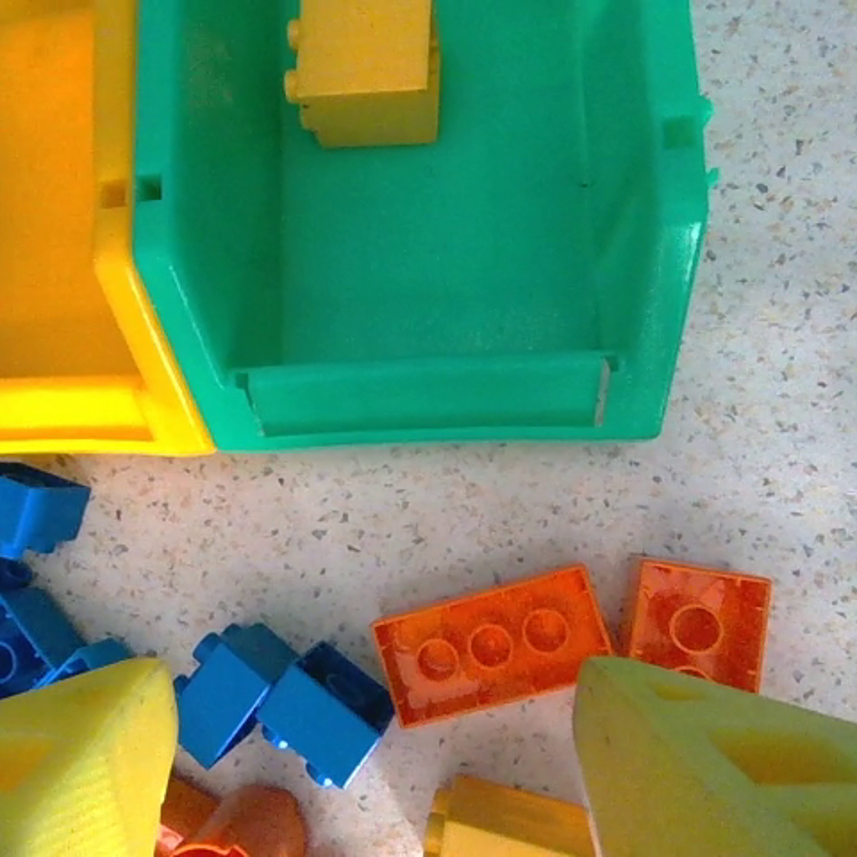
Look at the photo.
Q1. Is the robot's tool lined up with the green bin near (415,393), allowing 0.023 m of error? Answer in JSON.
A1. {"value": true}

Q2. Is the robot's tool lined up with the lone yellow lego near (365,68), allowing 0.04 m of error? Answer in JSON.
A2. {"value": false}

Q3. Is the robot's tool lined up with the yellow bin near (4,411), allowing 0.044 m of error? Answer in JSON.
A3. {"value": false}

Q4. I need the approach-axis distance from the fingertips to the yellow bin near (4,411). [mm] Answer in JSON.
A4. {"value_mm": 119}

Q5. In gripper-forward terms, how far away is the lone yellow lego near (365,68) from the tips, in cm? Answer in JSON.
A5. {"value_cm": 15.5}

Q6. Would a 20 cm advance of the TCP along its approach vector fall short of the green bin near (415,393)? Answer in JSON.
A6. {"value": false}

